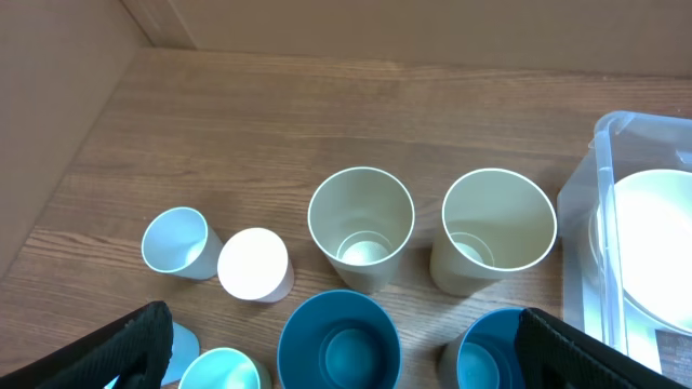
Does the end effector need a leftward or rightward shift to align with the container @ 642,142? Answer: right
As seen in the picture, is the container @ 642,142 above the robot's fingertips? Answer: yes
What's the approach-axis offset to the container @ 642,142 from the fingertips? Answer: 28 cm
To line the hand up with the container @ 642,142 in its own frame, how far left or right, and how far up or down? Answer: right by 31 cm, down by 4 cm
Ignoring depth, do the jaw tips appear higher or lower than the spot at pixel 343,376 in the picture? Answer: higher
